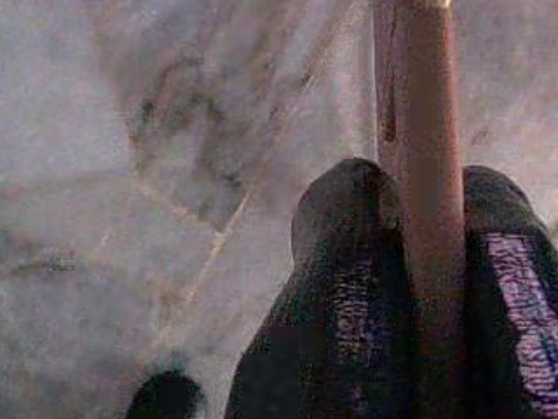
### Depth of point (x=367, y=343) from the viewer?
approximately 59 mm

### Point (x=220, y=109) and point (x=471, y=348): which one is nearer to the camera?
point (x=471, y=348)

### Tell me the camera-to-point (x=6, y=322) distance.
approximately 641 mm

